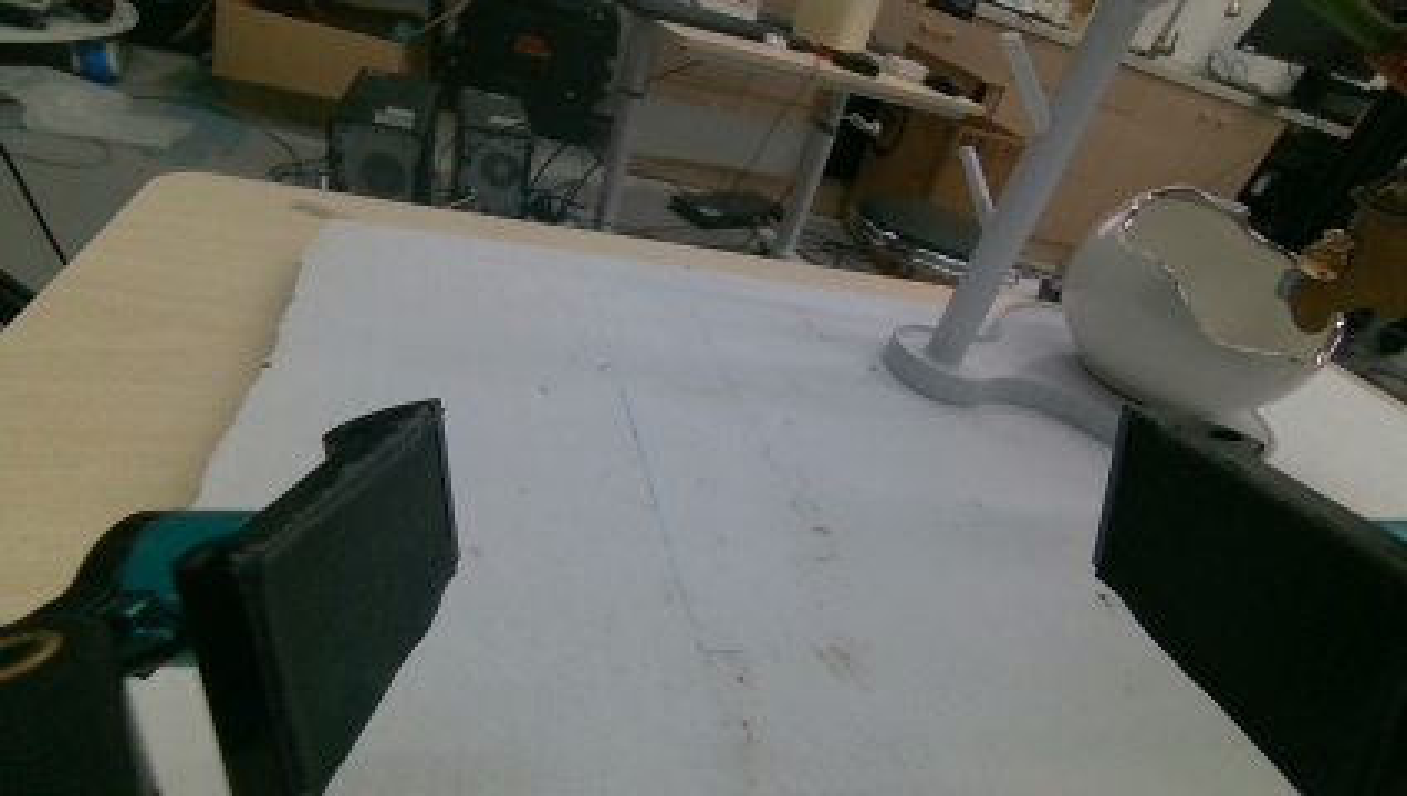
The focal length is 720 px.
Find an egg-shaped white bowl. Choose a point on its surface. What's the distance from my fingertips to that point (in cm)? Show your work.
Where the fingertips would meet: at (770, 437), depth ≈ 11.2 cm
Egg-shaped white bowl: at (1189, 339), depth ≈ 35.6 cm
Ahead = object depth - fingertip depth = 35.6 - 11.2 = 24.4 cm
Right of the fingertips ≈ 23.3 cm
Down from the fingertips ≈ -3.4 cm
Total distance = sqrt(ahead^2 + right^2 + down^2) = sqrt(24.4^2 + 23.3^2 + (-3.4)^2) = 33.9 cm
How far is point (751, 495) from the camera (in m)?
0.265
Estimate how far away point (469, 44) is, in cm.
237.5
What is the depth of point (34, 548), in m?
0.192
